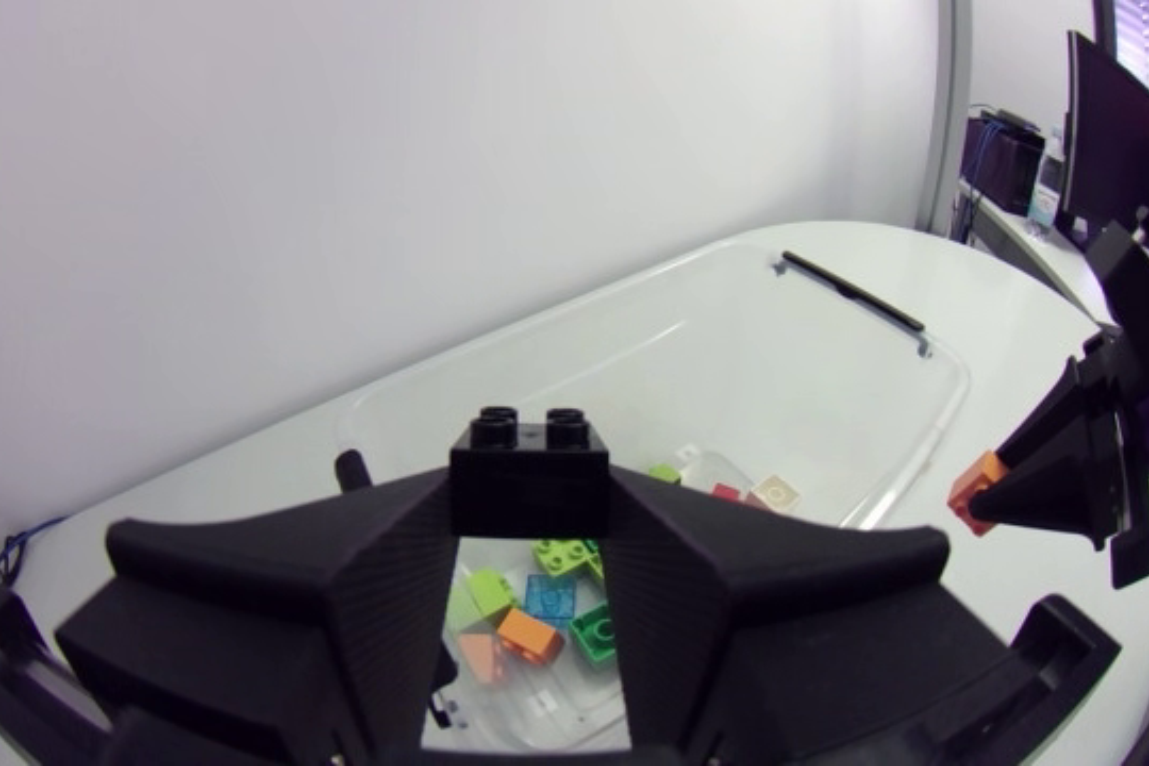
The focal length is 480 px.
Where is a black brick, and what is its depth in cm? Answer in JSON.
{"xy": [530, 460], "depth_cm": 9.6}
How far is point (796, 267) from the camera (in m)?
0.26
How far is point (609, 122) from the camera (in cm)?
51.8
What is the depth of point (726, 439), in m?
0.38
